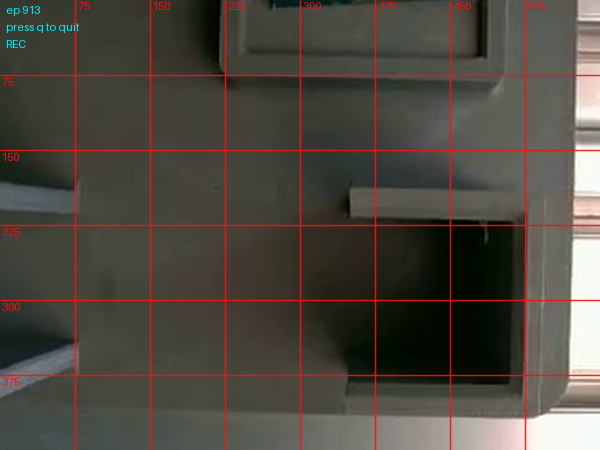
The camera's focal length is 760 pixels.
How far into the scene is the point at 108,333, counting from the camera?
Approximately 172 mm.

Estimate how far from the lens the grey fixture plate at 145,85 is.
Approximately 172 mm.

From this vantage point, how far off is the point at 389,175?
Approximately 166 mm.

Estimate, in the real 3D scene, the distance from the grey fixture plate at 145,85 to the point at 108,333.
Approximately 55 mm.

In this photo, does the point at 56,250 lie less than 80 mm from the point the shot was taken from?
No.

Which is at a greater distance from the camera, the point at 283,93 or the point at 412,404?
The point at 283,93.

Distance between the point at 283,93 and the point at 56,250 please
Approximately 60 mm.

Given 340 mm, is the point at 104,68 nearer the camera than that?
Yes.

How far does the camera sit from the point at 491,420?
Approximately 168 mm.

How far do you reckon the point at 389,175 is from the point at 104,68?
Approximately 66 mm.

